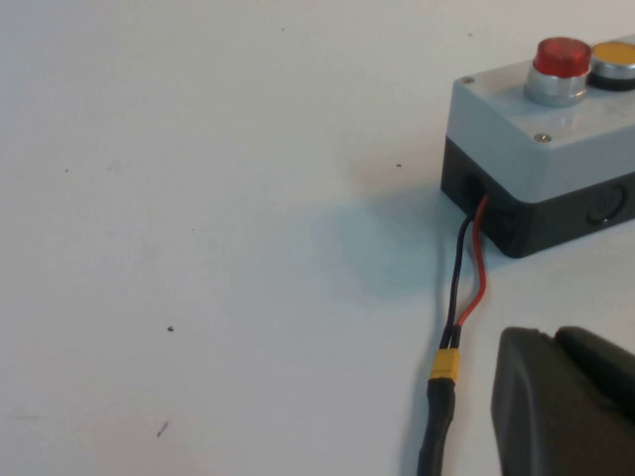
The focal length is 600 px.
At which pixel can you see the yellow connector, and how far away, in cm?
(x=445, y=367), 25.3 cm
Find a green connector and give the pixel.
This image doesn't seem to have a green connector in it.
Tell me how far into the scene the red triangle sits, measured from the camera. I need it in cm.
No red triangle in view, so I can't say.
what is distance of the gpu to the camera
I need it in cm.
I can't find the gpu in this picture.
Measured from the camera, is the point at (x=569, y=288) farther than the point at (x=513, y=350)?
yes
